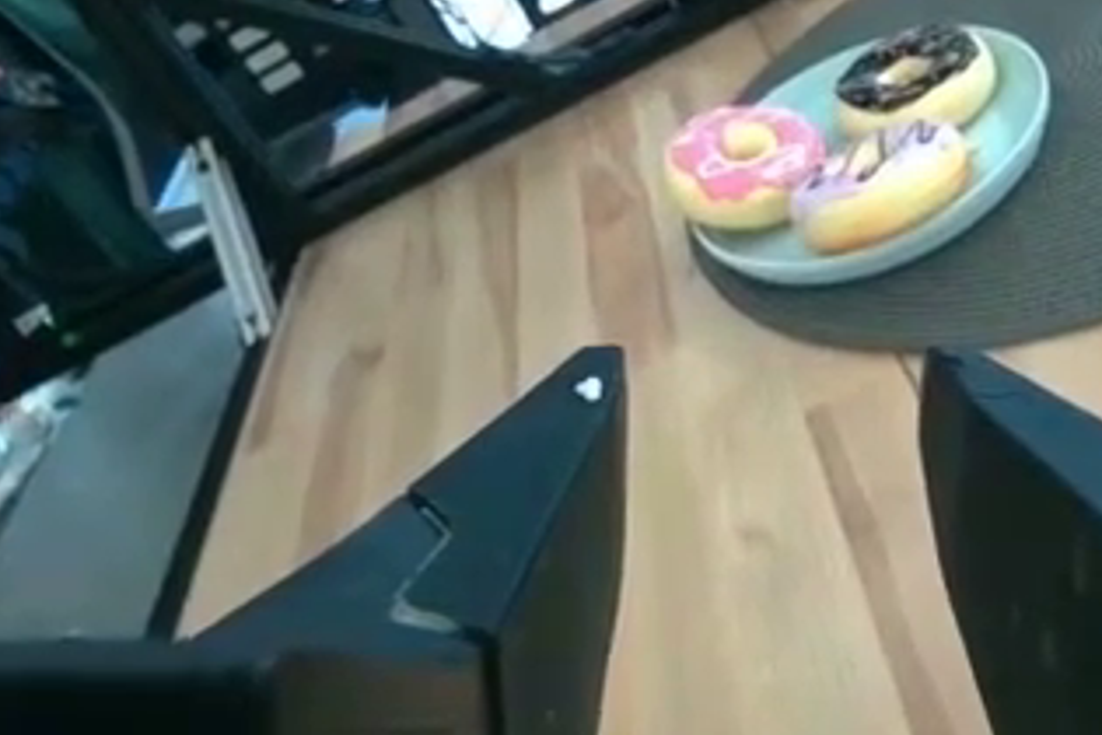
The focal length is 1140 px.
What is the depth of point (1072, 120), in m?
0.523
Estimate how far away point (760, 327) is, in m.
0.512
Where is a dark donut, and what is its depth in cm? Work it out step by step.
Location: (939, 43)
Edge pixels: (846, 103), (962, 31)
Apparent size = √((962 - 846)² + (103 - 31)²) = 137 px
True size ≈ 6.9 cm
Distance = focal length × true size / apparent size = 1140 × 6.9 / 137 = 57.4 cm
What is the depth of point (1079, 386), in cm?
40.1
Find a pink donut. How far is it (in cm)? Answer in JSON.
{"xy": [743, 152], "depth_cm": 56.9}
